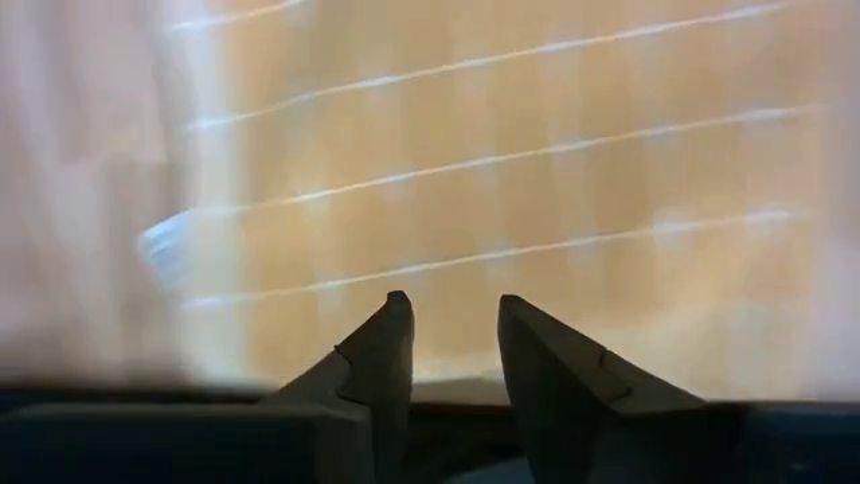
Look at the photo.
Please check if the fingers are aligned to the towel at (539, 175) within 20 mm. No
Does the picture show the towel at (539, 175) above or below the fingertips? Above
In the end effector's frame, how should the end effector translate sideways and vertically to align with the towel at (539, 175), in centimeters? 3.3 to the right, 2.0 up
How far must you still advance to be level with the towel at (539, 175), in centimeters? 7.1
